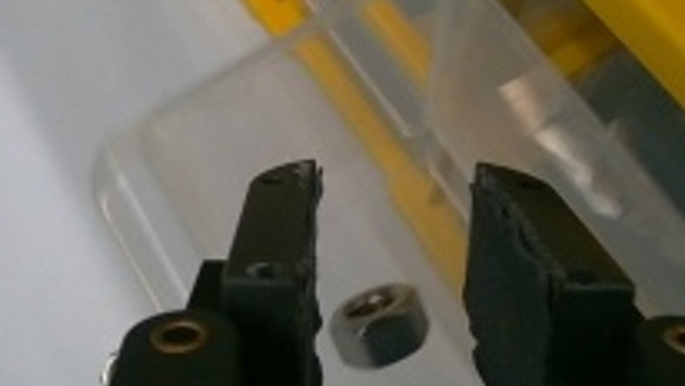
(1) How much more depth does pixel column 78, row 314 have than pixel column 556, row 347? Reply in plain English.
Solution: Depth-wise, pixel column 78, row 314 exceeds pixel column 556, row 347 by 24.9 centimeters.
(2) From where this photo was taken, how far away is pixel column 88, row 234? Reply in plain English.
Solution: The estimated depth of pixel column 88, row 234 from the camera is 33.1 centimeters.
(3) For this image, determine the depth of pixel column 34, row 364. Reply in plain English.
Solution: The range from the camera to pixel column 34, row 364 is 31.3 centimeters.
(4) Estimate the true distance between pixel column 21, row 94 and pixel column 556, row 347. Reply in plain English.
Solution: In the real scene, pixel column 21, row 94 and pixel column 556, row 347 are separated by 34.6 centimeters, point to point.
